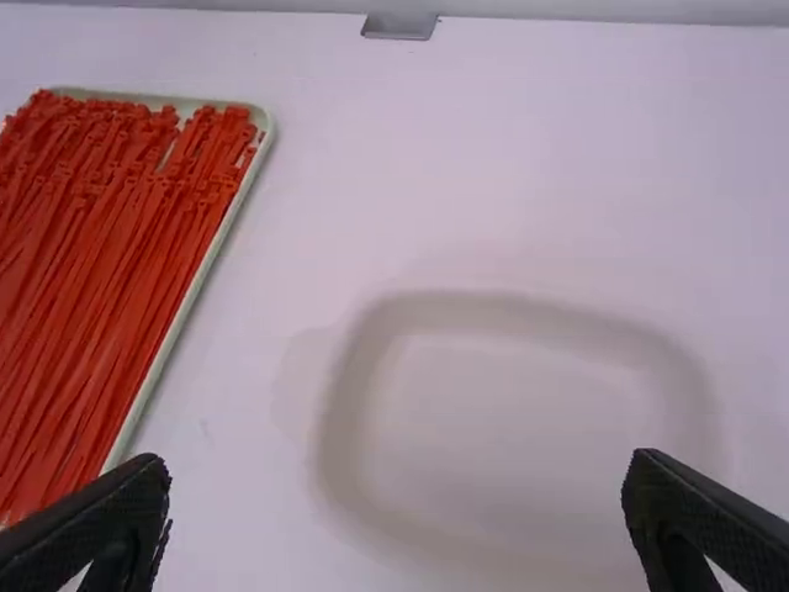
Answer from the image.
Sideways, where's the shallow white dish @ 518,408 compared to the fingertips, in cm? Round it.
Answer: 7cm to the right
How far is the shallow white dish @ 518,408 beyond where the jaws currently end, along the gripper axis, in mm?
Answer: 141mm
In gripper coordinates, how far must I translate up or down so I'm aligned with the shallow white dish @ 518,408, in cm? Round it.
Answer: 9cm down
